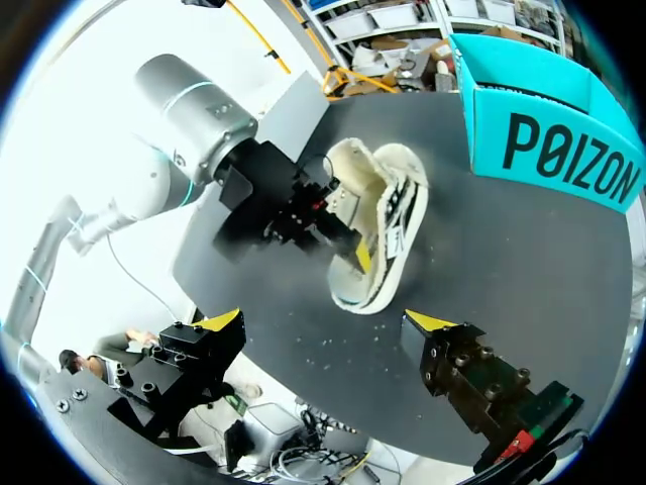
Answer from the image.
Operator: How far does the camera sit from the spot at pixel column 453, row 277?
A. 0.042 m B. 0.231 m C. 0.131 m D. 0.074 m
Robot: B. 0.231 m
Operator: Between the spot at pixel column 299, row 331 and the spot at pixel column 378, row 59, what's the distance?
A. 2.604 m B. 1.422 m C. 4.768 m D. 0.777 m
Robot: A. 2.604 m
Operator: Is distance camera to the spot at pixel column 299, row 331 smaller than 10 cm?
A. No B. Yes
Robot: A. No
